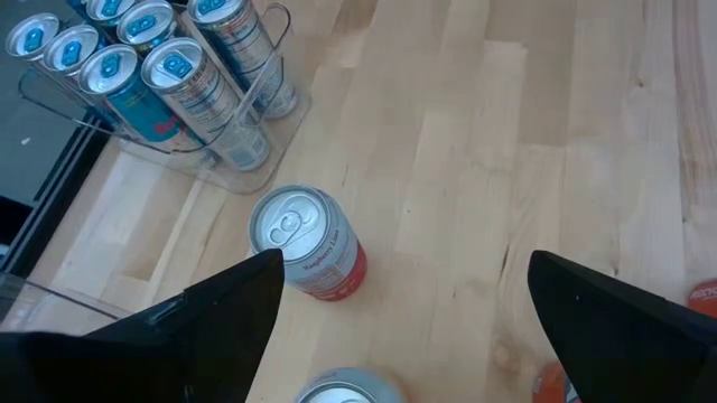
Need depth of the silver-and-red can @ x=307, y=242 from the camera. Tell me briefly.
I'd say 22.9 centimeters.
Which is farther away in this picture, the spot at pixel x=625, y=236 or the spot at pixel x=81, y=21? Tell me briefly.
Looks like the spot at pixel x=81, y=21.
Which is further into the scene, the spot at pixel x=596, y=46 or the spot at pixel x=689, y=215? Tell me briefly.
The spot at pixel x=596, y=46, I'd say.
